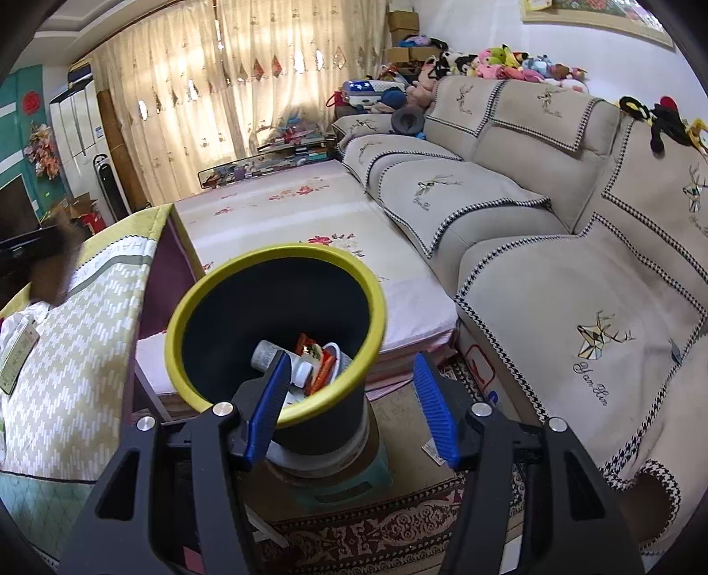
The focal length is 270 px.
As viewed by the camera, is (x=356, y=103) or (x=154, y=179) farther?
(x=154, y=179)

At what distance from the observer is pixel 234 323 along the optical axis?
1.153ft

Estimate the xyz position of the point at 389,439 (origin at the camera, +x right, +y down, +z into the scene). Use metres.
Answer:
(0.119, 0.472, 0.761)

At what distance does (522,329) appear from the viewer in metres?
0.520

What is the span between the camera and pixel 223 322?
335 millimetres

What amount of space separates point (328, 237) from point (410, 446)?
38.03 inches

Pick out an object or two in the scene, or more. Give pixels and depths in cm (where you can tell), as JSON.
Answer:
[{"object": "sofa cover", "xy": [593, 389]}, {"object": "table cloth", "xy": [128, 257], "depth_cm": 28.3}]

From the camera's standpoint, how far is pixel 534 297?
526 millimetres

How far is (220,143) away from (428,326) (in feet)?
8.980

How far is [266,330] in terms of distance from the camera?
0.393m

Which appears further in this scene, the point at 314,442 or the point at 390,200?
the point at 390,200

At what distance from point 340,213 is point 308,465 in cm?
129.6

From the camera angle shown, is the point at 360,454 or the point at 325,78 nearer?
the point at 360,454

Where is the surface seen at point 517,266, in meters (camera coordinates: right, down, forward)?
(0.413, -0.059, 0.588)

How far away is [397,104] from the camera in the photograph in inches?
68.48

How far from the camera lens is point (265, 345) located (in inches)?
15.05

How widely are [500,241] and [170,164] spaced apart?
2.978m

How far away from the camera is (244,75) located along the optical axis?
6.174ft
